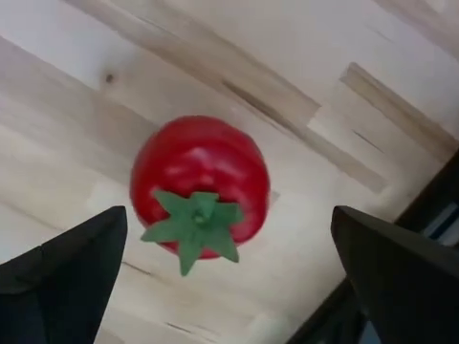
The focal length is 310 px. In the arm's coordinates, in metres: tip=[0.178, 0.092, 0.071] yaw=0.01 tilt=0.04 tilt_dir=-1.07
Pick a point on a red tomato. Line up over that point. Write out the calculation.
Red tomato: at (200, 157)
Where the gripper would land: (232, 193)
Gap right in the image ≈ -0.013 m
Gap up in the image ≈ 0.014 m
Image right, in the arm's axes = (cos(yaw), sin(yaw)) = (cos(0.01), sin(0.01)) = (1.000, 0.010)
Image up, in the arm's axes = (-sin(yaw), cos(yaw)) = (-0.010, 1.000)
Move = gap right · image right + gap up · image up = -0.013 · (1.000, 0.010) + 0.014 · (-0.010, 1.000) = (-0.013, 0.014) m
Goal = tip + move = (0.178, 0.092) + (-0.013, 0.014) = (0.165, 0.106) m
Length of the move = √((-0.013)² + 0.014²) = 0.019 m
Lined up before the move (within 0.02 m)? 0.019 < 0.02, so yes
